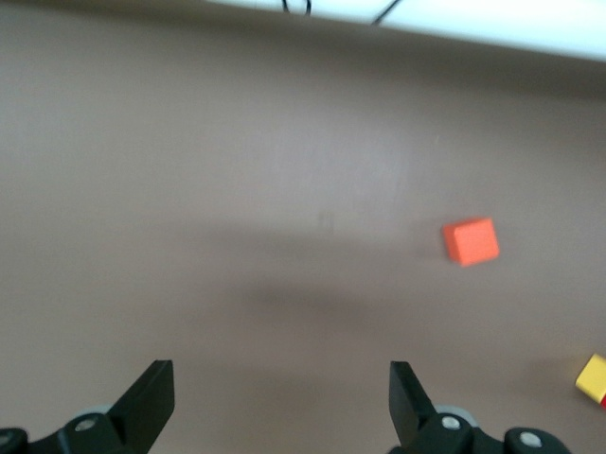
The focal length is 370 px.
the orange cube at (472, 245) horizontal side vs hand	right
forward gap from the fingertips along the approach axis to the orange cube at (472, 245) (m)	0.31
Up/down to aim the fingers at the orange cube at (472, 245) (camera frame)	up
